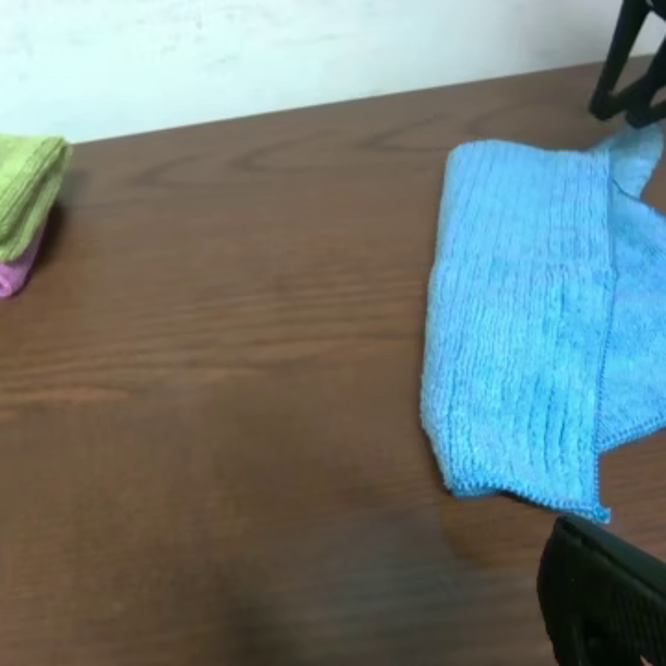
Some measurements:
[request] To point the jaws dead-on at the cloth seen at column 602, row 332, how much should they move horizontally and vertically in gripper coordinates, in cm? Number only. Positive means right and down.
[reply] (18, 6)
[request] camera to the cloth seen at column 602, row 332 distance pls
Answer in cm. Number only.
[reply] 31
